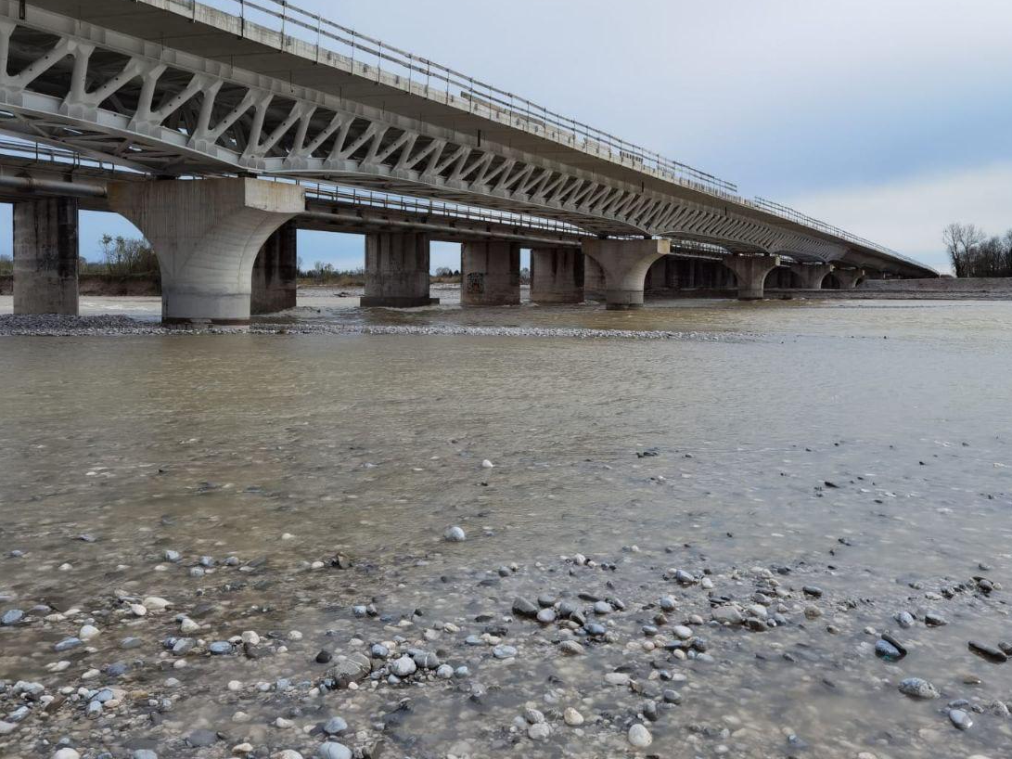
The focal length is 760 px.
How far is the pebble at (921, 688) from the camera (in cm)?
360.9
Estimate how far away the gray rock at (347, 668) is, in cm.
369.0
